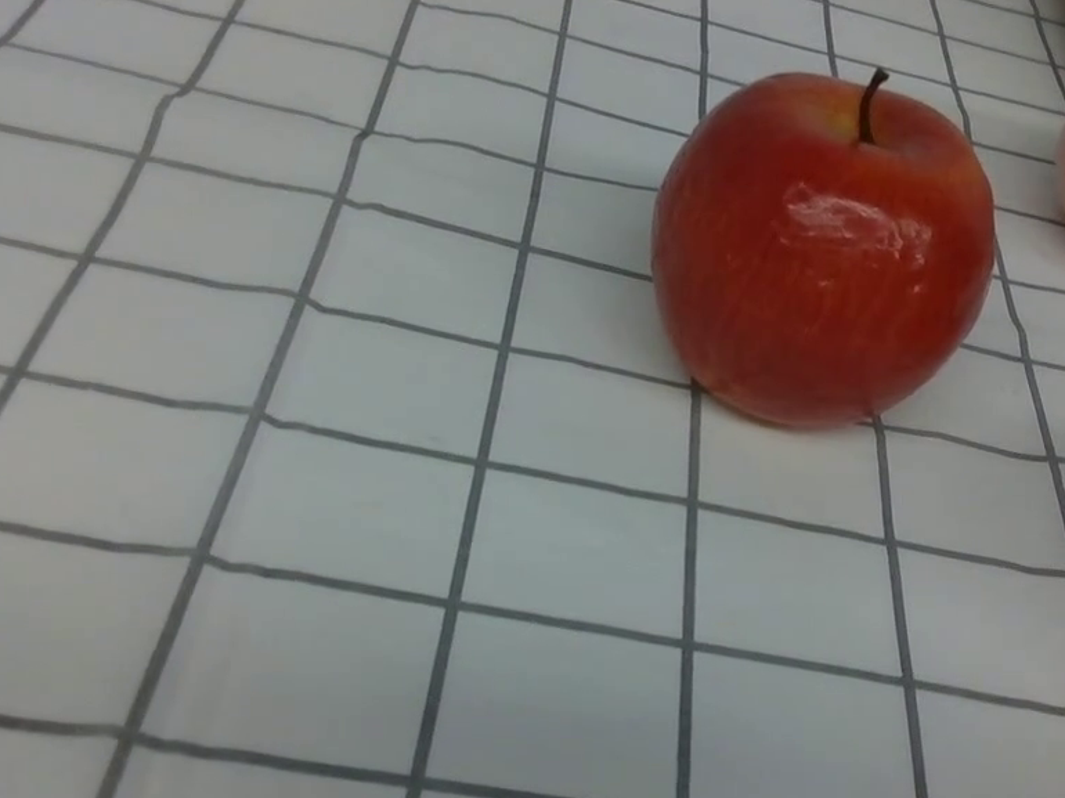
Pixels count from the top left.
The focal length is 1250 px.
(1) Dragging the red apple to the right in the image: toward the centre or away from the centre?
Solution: Away from the centre.
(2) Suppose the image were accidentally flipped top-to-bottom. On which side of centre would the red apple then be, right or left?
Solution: Right.
